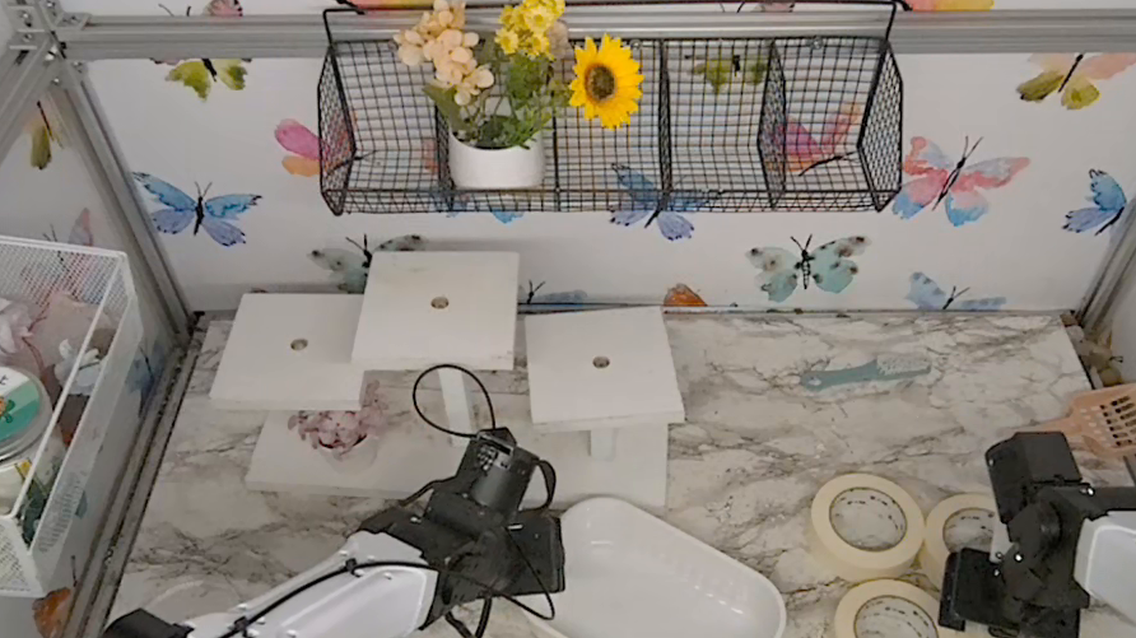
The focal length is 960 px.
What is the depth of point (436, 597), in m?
0.646
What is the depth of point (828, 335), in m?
1.217
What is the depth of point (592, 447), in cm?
106.6
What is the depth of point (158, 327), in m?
1.222
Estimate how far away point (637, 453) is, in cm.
107.6
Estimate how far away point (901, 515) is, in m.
1.013
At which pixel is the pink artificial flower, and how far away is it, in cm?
(334, 429), 98.8 cm
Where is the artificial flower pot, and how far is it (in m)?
(503, 75), 0.880 m
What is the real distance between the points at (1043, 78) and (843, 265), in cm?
30.6
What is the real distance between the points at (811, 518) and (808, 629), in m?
0.118
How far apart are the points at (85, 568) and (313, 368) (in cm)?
35.8
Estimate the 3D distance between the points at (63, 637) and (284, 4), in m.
0.691
